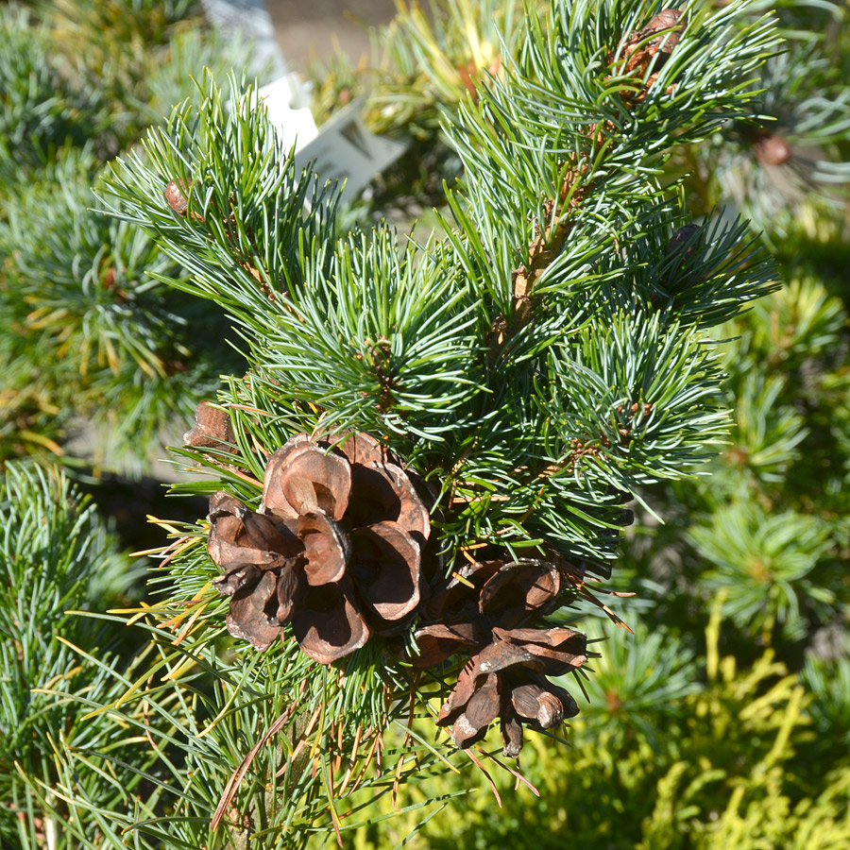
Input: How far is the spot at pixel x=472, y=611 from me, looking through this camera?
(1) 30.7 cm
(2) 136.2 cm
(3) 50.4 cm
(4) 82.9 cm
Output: (1) 30.7 cm
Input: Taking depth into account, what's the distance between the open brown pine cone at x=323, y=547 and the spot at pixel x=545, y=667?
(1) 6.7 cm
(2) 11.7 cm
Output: (1) 6.7 cm
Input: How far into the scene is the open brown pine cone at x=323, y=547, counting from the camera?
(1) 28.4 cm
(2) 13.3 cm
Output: (1) 28.4 cm
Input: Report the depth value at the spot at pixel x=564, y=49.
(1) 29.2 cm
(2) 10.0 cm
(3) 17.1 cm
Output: (1) 29.2 cm
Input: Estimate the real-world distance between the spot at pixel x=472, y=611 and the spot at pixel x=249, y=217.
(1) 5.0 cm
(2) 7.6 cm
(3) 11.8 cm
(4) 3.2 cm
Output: (3) 11.8 cm
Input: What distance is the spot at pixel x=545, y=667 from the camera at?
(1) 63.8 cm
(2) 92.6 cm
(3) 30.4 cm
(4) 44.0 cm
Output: (3) 30.4 cm
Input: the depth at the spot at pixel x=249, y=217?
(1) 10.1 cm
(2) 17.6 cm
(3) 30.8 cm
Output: (3) 30.8 cm
